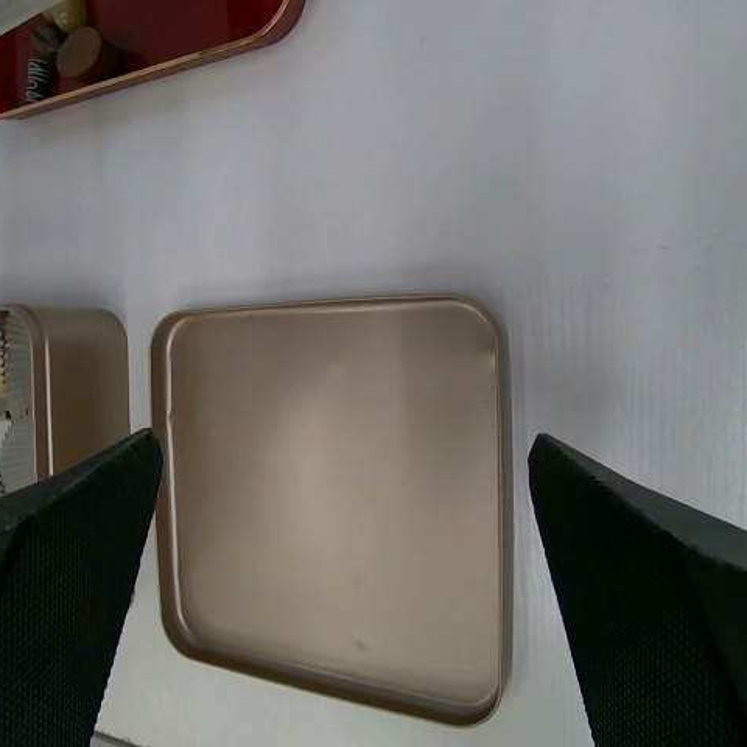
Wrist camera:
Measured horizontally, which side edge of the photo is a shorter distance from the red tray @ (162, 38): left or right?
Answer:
left
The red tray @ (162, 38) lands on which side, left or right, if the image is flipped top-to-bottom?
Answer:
left
